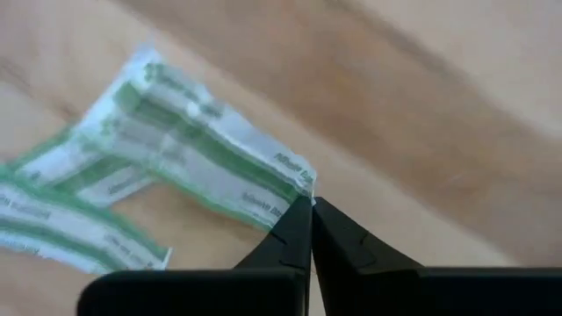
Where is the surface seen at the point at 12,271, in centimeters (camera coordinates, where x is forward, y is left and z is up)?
(13.5, 13.1, -5.5)

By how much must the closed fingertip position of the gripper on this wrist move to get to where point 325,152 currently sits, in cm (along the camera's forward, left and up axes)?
(0.1, -0.4, 2.1)

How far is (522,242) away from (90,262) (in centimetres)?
18.4

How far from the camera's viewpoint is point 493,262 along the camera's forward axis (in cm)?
11.4

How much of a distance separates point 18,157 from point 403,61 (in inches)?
6.26

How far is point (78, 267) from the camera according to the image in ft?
0.423

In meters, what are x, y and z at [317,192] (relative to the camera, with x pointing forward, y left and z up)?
(0.114, -0.012, -0.014)

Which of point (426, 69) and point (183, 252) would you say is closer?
point (426, 69)

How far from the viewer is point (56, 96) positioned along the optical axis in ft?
0.372

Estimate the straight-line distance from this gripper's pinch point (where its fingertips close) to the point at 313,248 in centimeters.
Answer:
2.2

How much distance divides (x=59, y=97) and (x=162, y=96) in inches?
1.78

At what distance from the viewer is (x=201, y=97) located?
107mm

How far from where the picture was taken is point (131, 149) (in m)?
0.112

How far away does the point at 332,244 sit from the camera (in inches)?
2.83

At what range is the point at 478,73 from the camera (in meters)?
0.099

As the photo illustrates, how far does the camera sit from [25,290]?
0.137 metres

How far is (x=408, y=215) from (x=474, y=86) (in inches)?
2.10

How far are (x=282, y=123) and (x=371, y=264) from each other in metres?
0.064

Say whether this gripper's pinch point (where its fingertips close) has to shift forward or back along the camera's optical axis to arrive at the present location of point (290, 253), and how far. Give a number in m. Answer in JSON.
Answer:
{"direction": "back", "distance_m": 0.046}

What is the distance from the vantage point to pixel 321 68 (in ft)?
0.339

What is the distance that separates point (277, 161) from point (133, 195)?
0.063 metres

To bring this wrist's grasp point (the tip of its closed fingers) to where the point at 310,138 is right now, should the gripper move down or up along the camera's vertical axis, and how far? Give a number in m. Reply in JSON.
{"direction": "up", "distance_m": 0.026}

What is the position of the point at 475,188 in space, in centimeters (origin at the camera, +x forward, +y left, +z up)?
(10.8, -7.3, -1.2)

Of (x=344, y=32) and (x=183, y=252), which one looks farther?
(x=183, y=252)
